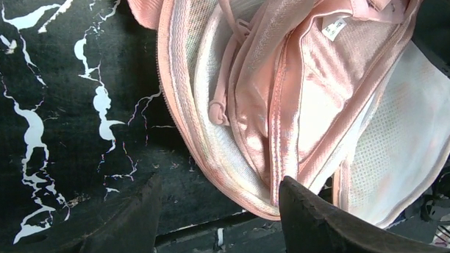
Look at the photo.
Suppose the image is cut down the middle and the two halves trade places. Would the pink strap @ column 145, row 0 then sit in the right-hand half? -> yes
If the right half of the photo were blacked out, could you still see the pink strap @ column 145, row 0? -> yes
